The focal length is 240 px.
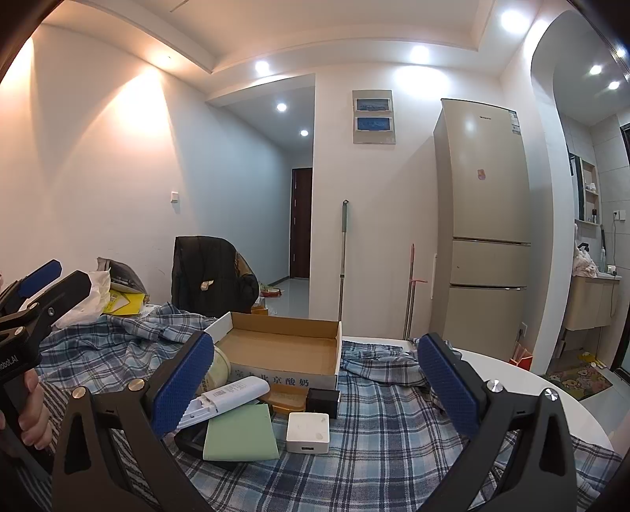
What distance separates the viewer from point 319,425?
220 millimetres

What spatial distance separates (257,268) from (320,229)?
200.9cm

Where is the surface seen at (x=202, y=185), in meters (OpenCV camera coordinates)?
(-1.177, -0.818, 2.271)

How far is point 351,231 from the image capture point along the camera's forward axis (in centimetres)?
174.4

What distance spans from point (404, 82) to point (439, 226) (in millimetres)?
1236

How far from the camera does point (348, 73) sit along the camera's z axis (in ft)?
5.230

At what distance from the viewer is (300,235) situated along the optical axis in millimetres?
4648

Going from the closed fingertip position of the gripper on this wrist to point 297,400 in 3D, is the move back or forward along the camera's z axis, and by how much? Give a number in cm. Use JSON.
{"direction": "forward", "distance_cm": 14.1}

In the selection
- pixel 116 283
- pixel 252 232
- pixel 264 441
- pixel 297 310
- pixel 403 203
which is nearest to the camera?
pixel 264 441

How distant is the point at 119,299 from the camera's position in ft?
1.668

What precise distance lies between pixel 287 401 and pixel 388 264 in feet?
5.032

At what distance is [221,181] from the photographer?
102.15 inches

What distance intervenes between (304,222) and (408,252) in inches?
124.71

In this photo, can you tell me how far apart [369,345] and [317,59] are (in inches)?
86.92

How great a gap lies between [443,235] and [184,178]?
7.368ft

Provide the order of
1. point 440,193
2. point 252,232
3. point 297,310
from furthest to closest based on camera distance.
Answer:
point 252,232 → point 297,310 → point 440,193

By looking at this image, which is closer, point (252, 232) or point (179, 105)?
point (179, 105)

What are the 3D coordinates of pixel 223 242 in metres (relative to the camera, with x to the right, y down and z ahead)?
(-0.629, -0.145, 1.595)

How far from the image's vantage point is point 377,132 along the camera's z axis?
1603 mm

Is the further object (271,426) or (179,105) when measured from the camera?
(179,105)

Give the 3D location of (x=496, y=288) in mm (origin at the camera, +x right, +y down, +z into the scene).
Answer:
(1004, 141, 1051)

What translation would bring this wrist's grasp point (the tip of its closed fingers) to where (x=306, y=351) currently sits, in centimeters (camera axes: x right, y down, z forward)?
(-1.4, 12.7, 29.5)

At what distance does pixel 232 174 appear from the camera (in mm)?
2769

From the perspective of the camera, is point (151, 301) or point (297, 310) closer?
point (151, 301)

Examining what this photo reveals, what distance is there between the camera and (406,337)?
145.4cm

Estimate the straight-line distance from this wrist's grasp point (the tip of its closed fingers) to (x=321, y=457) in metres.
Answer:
0.177

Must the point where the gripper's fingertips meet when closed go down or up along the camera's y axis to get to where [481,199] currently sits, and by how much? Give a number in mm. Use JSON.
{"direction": "up", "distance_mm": 374}
